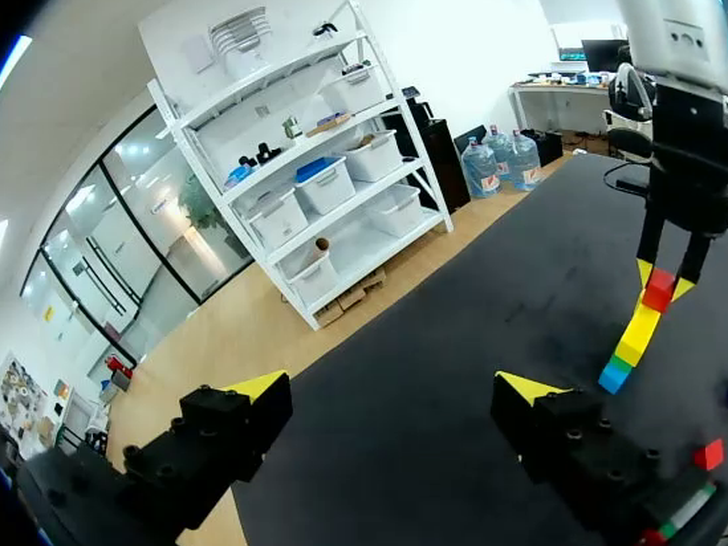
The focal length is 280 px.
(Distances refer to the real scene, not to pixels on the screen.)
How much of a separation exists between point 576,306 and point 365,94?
139.6 cm

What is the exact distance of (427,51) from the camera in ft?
5.556

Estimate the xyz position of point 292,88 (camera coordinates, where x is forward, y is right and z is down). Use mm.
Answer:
(1463, -486, -1176)

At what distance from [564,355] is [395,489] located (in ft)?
0.874

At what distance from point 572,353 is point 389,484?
28.1 cm

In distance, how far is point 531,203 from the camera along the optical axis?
537 mm

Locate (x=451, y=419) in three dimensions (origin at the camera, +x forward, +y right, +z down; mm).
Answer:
(295, 103, 180)

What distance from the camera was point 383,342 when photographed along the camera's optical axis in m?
0.440

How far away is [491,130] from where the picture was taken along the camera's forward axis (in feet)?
5.945

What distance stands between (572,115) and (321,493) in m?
3.640

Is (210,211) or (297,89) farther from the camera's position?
(210,211)

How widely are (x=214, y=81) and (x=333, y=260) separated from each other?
1.416 metres

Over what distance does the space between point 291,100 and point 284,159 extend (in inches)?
23.22

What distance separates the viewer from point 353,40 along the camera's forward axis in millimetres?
1133

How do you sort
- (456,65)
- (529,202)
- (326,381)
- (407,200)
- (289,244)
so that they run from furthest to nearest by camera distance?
(456,65) → (407,200) → (289,244) → (529,202) → (326,381)

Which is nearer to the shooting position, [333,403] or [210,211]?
[333,403]

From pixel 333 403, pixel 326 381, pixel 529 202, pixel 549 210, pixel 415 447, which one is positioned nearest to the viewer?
pixel 415 447

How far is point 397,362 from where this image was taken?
1.310 ft

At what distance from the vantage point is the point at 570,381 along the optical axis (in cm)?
24.9

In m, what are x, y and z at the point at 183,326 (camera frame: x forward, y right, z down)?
(2.690, -2.090, 0.606)

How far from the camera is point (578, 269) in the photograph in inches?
13.90

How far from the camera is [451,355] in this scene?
36.5 centimetres
